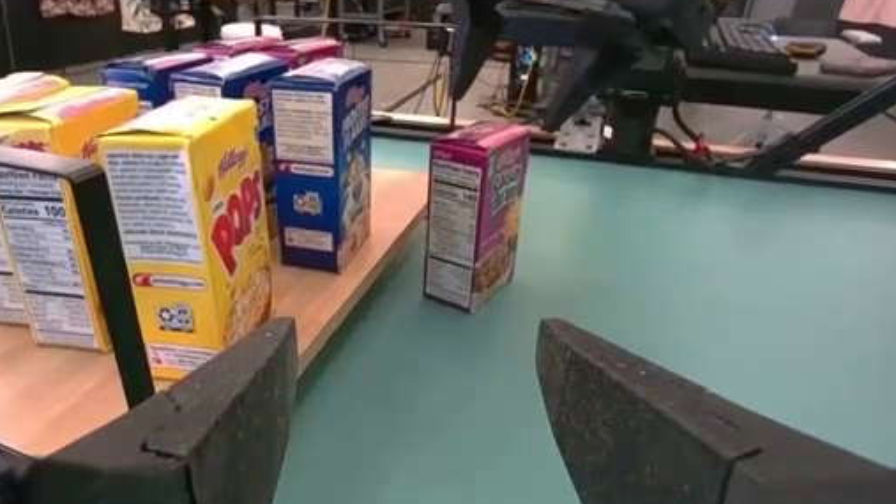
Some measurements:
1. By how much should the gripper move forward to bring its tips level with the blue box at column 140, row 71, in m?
About 0.286 m.
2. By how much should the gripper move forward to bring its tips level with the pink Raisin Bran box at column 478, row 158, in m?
About 0.264 m.
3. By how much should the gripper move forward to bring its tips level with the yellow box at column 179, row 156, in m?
About 0.125 m.
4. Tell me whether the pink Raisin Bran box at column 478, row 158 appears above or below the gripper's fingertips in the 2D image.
Above.
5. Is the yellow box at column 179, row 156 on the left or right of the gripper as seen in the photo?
Left.
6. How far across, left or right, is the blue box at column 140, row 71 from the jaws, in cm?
Left by 15.7 cm.
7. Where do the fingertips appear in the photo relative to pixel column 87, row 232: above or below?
Below.
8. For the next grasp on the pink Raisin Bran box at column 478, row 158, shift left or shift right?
Right.
